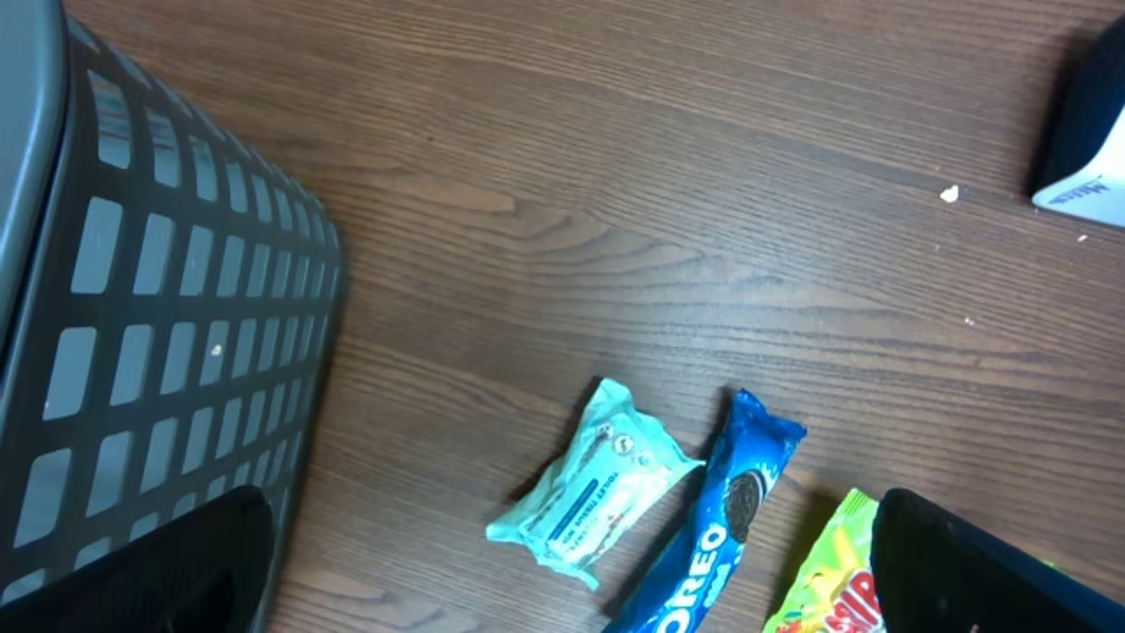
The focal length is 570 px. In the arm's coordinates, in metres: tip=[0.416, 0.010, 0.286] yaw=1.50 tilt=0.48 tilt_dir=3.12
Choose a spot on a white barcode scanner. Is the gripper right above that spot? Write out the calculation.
White barcode scanner: at (1080, 187)
Where the gripper would land: (573, 376)
Gap right in the image ≈ 0.294 m
Gap up in the image ≈ 0.119 m
Image right, in the arm's axes = (cos(yaw), sin(yaw)) = (cos(1.50), sin(1.50)) = (0.071, 0.997)
Image up, in the arm's axes = (-sin(yaw), cos(yaw)) = (-0.997, 0.071)
Move = gap right * image right + gap up * image up = 0.294 * (0.071, 0.997) + 0.119 * (-0.997, 0.071) = (-0.098, 0.302) m
Target = tip + move = (0.416, 0.010) + (-0.098, 0.302) = (0.318, 0.312) m
Length of the move = sqrt((-0.098)^2 + 0.302^2) = 0.318 m
Lined up (within 0.02 m)? 0.318 >= 0.02, so no
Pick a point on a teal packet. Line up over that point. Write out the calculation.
Teal packet: at (623, 465)
Where the gripper would land: (573, 376)
Gap right in the image ≈ 0.033 m
Gap up in the image ≈ -0.052 m
Image right, in the arm's axes = (cos(yaw), sin(yaw)) = (cos(1.50), sin(1.50)) = (0.071, 0.997)
Image up, in the arm's axes = (-sin(yaw), cos(yaw)) = (-0.997, 0.071)
Move = gap right * image right + gap up * image up = 0.033 * (0.071, 0.997) + (-0.052) * (-0.997, 0.071) = (0.054, 0.029) m
Target = tip + move = (0.416, 0.010) + (0.054, 0.029) = (0.470, 0.039) m
Length of the move = sqrt(0.054^2 + 0.029^2) = 0.061 m
Lined up already (within 0.02 m)? 0.061 >= 0.02, so no
